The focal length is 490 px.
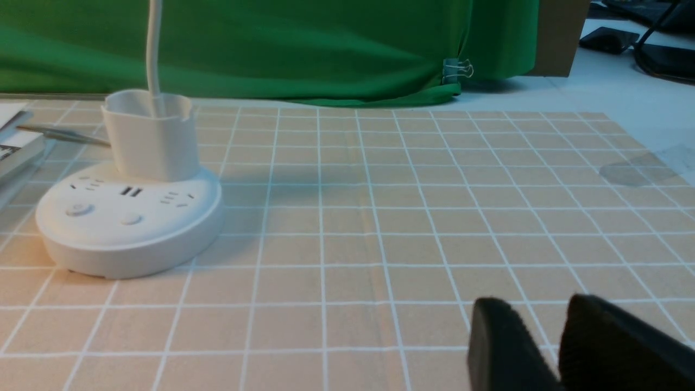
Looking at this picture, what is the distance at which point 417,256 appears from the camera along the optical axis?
1.259ft

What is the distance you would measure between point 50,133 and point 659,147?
0.668 meters

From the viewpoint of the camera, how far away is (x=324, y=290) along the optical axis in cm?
34.6

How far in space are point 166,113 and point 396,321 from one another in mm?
244

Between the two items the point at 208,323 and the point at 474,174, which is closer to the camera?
the point at 208,323

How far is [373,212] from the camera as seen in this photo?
1.411 ft

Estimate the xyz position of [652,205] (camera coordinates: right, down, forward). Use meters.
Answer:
(0.286, 0.004, 0.462)

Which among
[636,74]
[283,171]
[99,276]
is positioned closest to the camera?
[99,276]

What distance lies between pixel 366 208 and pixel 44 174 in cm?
29.7

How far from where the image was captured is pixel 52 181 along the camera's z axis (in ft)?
1.459

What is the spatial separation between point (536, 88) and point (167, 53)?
0.498 meters

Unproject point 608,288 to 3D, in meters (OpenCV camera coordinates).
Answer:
(0.193, 0.065, 0.364)

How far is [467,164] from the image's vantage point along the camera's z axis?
50.8cm

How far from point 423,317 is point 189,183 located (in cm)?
21.2

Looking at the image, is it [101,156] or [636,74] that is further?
[636,74]

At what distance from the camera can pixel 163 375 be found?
11.17 inches

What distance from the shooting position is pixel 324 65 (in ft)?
2.011

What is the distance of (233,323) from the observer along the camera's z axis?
1.042 feet

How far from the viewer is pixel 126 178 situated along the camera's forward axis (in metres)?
0.399

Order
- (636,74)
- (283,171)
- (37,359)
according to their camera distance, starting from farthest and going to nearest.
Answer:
(636,74) → (283,171) → (37,359)

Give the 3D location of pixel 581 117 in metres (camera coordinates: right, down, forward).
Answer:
(0.295, -0.105, 0.624)

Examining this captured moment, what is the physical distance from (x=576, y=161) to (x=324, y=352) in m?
0.368

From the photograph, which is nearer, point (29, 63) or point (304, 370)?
point (304, 370)
